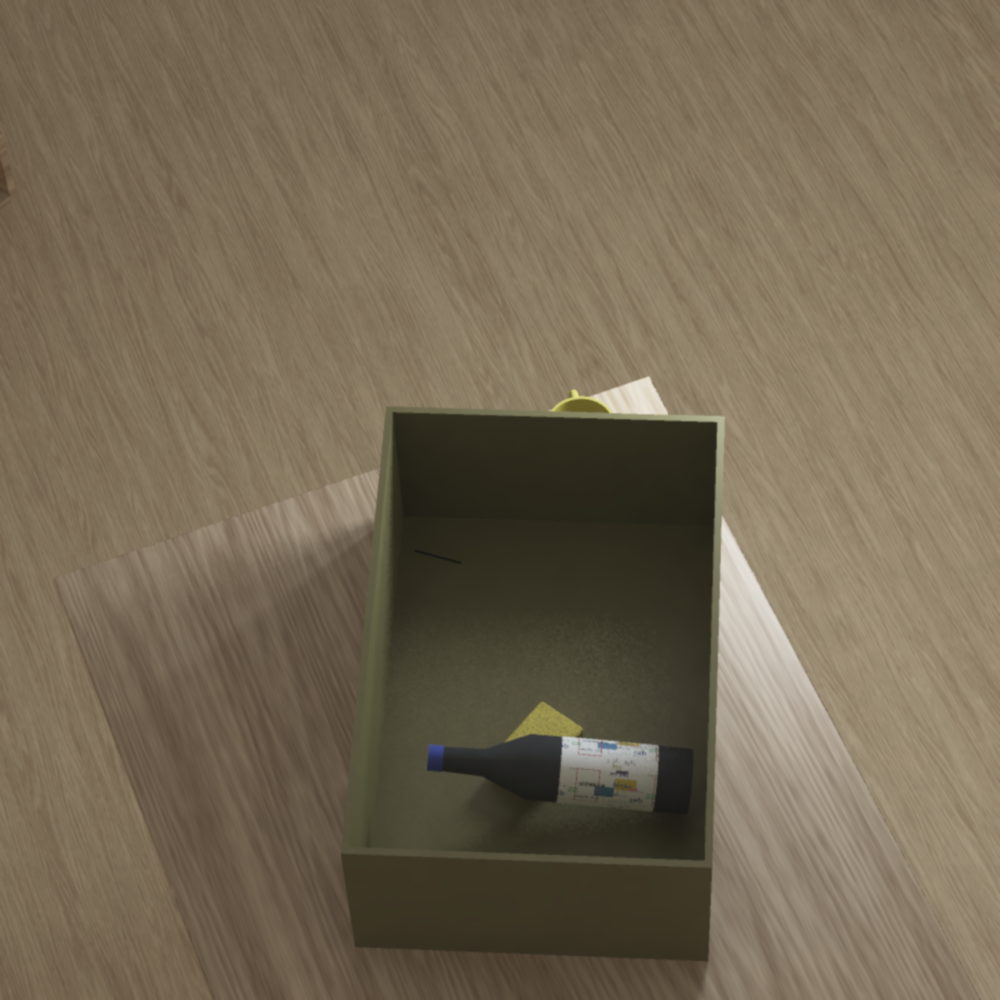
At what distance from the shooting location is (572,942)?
3.627 meters

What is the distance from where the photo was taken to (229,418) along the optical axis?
207.42 inches

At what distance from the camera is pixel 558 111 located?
5.624 meters

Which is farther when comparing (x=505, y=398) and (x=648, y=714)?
(x=505, y=398)

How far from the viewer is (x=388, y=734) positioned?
382.5 cm

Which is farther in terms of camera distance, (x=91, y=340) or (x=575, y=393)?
(x=91, y=340)

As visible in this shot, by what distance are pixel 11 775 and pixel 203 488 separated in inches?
23.11

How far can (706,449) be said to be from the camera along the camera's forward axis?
3.848 meters

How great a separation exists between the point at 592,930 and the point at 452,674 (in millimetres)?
414

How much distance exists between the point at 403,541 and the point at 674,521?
1.096ft

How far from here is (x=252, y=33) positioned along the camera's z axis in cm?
575.4

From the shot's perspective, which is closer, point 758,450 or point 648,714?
point 648,714

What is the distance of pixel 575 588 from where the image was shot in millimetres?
3934

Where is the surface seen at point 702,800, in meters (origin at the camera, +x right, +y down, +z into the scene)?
(0.235, 0.349, 3.760)

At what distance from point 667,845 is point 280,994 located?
18.72 inches

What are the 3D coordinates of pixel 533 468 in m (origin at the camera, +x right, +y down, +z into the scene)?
(0.040, -0.038, 3.902)

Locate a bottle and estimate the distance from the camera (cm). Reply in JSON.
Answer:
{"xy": [579, 771], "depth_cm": 367.0}

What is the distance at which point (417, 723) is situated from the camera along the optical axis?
150.88 inches
